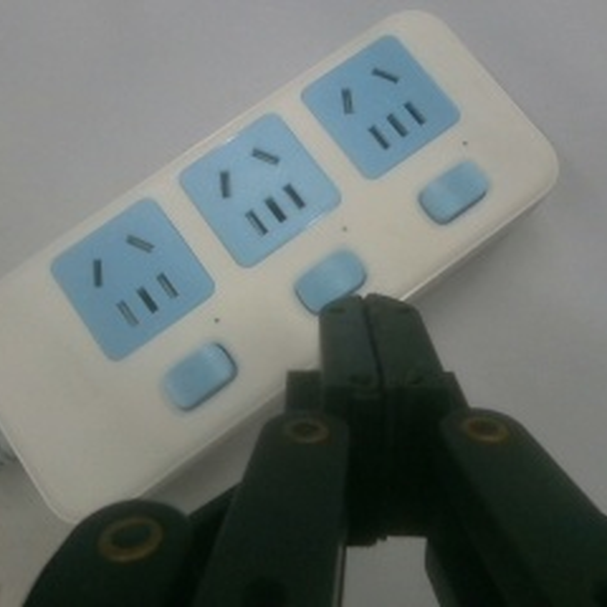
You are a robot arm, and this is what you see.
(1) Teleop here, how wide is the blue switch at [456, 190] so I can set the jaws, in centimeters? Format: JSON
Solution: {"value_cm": 1.1}
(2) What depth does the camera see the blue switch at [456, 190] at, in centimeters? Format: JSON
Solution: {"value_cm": 14.9}
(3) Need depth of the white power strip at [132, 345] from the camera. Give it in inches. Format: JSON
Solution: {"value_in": 5.7}
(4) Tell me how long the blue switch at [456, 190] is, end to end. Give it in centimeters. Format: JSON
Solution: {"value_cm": 1.8}
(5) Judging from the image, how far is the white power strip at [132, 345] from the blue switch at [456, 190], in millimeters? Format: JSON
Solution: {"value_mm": 96}
